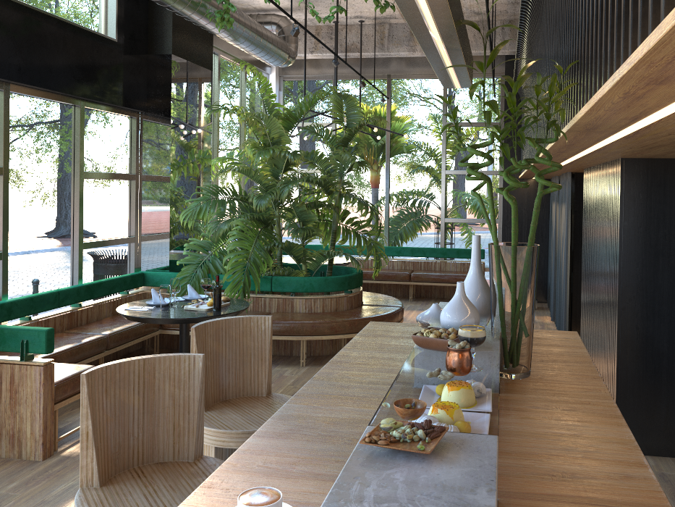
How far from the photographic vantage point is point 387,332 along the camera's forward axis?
3.34m

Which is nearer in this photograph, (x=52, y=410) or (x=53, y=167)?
(x=52, y=410)

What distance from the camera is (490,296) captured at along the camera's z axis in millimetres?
2543

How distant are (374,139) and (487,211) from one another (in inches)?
91.3

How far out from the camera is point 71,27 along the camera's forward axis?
19.8ft

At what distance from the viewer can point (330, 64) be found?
1098 cm

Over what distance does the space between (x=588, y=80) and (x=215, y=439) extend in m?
2.15

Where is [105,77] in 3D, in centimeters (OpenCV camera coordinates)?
(-233, -178, 660)

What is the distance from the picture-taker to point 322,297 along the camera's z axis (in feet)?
23.0

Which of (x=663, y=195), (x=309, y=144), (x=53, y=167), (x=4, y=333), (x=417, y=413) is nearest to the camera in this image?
(x=417, y=413)

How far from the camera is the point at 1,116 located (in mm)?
5486

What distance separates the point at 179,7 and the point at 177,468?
4.92 metres

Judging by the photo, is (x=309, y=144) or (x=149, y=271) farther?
(x=309, y=144)

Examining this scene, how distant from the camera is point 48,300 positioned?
19.5 feet

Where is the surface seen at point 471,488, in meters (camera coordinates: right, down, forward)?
(0.26, 0.45, 1.26)

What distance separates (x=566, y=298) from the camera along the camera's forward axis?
23.7 feet

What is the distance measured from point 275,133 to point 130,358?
5224 mm

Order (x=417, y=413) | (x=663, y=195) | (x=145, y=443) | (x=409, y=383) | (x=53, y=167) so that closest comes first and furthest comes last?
(x=417, y=413) < (x=409, y=383) < (x=145, y=443) < (x=663, y=195) < (x=53, y=167)

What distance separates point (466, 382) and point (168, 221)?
19.6 feet

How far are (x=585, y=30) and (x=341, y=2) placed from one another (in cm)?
726

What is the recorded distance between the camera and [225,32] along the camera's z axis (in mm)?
7166

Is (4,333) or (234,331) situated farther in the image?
(4,333)

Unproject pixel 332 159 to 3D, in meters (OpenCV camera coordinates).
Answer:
(-0.06, -1.11, 7.59)
